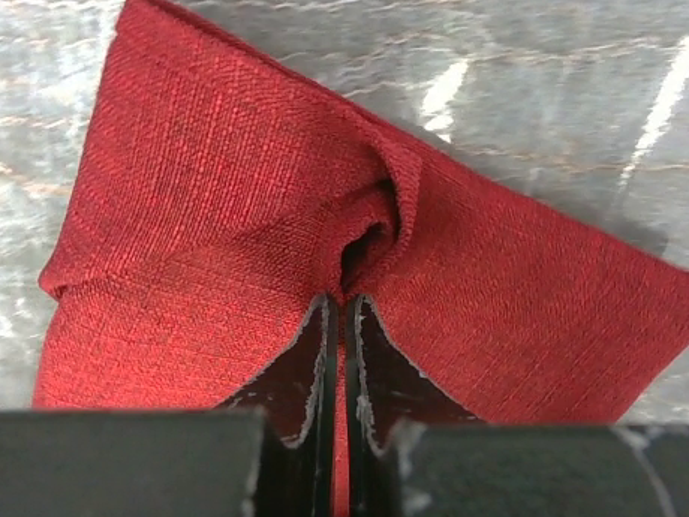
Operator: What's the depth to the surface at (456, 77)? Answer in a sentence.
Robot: The estimated depth of the surface at (456, 77) from the camera is 0.140 m.
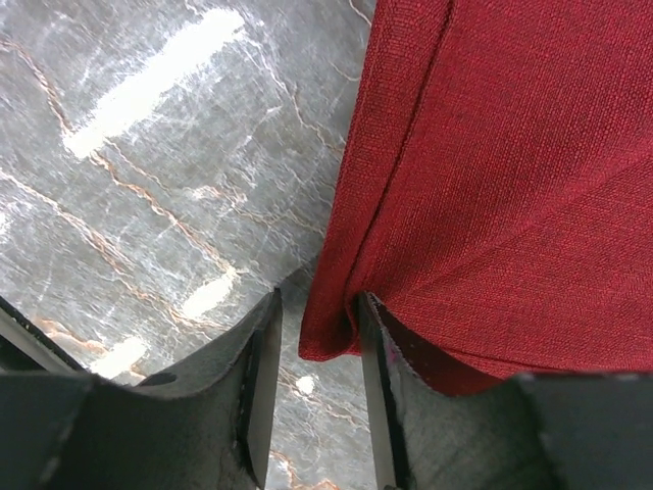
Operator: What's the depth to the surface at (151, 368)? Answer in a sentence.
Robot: The estimated depth of the surface at (151, 368) from the camera is 0.161 m.
